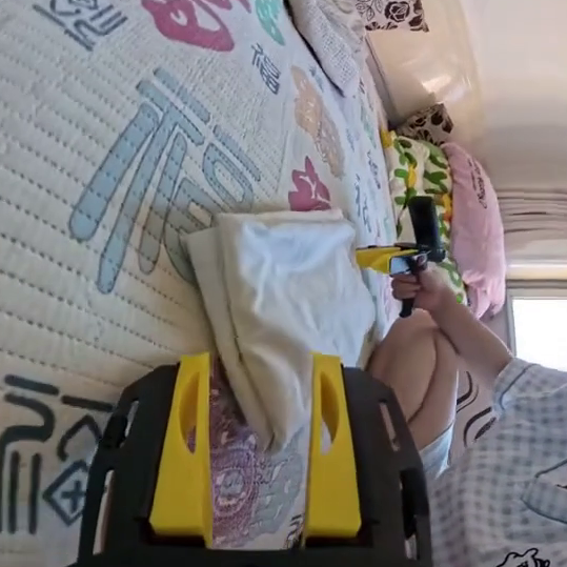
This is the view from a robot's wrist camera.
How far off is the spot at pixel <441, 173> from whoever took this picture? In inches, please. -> About 55.6 in.
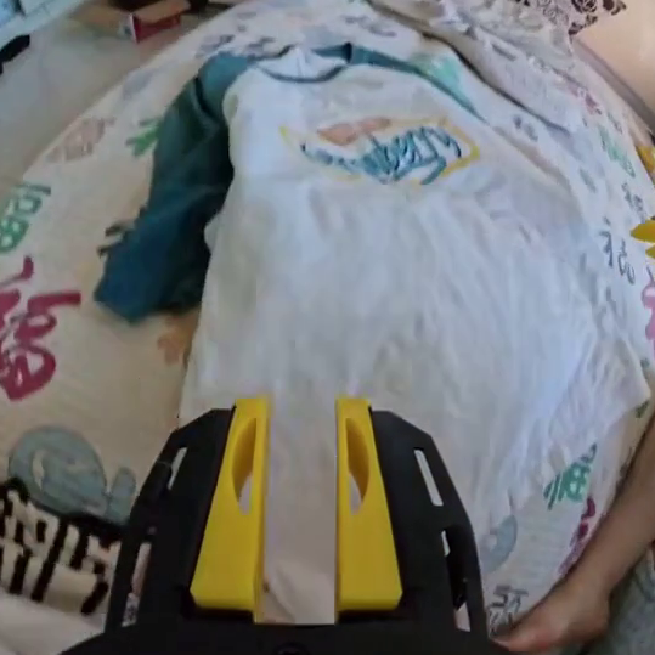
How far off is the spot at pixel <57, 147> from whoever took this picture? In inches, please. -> About 12.5 in.
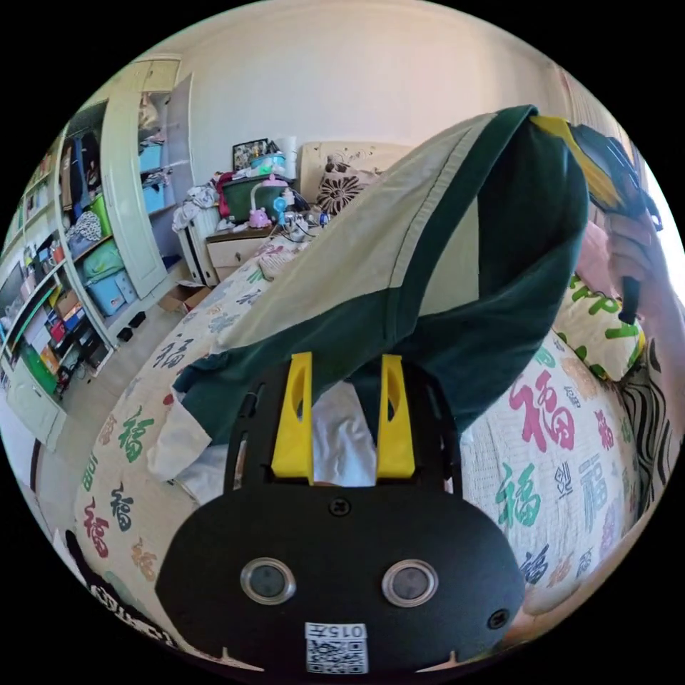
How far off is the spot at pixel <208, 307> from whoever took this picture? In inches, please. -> About 21.6 in.
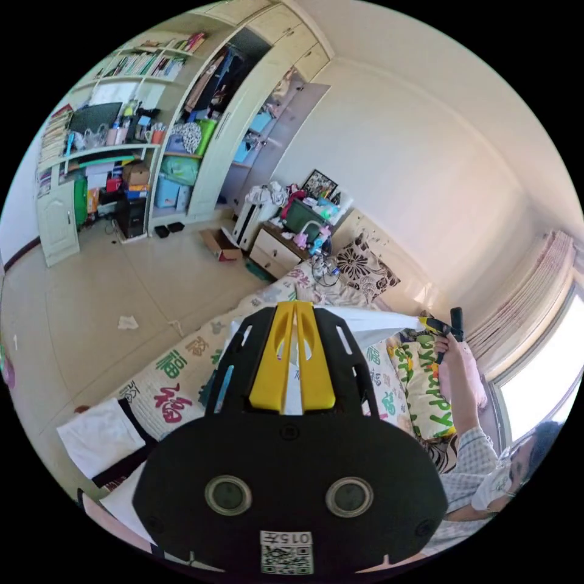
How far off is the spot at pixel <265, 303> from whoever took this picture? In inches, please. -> About 39.1 in.
